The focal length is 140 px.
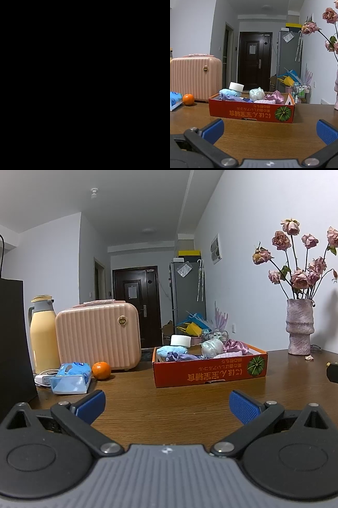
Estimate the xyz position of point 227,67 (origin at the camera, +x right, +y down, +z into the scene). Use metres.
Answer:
(-0.822, -0.521, 4.403)

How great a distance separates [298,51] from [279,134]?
9.953 feet

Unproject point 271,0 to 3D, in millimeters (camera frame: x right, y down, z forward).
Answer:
(404, -2256, 3336)

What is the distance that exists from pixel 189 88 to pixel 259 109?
440mm

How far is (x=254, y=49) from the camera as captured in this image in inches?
199.88

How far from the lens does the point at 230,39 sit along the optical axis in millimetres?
4396

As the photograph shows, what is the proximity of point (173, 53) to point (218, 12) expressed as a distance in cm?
147.8

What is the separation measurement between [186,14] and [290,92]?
3046 millimetres

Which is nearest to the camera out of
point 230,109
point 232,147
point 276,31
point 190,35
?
point 232,147

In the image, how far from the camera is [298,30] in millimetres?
3133

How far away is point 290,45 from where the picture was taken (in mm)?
3151

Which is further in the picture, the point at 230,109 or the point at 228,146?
the point at 230,109

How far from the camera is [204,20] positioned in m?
2.86

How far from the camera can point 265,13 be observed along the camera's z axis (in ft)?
14.28

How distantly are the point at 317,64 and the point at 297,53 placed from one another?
1315mm

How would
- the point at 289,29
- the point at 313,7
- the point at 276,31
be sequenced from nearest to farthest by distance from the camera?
the point at 313,7 → the point at 289,29 → the point at 276,31

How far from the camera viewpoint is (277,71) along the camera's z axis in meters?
3.32

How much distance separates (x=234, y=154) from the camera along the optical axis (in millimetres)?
308

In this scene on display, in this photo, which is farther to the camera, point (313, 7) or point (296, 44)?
point (296, 44)

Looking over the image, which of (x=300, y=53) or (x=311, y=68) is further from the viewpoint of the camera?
(x=300, y=53)

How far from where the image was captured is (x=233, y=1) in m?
3.51

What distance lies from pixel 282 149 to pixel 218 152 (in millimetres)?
315

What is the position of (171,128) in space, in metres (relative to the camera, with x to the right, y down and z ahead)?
(-0.279, 0.145, 0.398)
